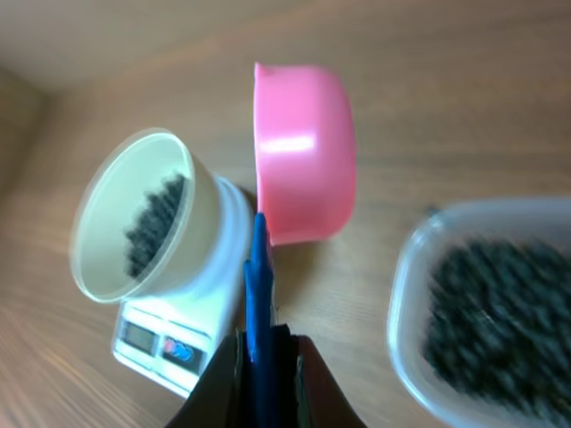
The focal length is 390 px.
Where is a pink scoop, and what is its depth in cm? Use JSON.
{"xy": [305, 140], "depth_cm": 12.3}
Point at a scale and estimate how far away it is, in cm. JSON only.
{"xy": [175, 322], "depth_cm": 38.8}
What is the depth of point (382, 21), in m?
0.394
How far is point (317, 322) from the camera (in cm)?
32.0
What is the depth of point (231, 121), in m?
0.485
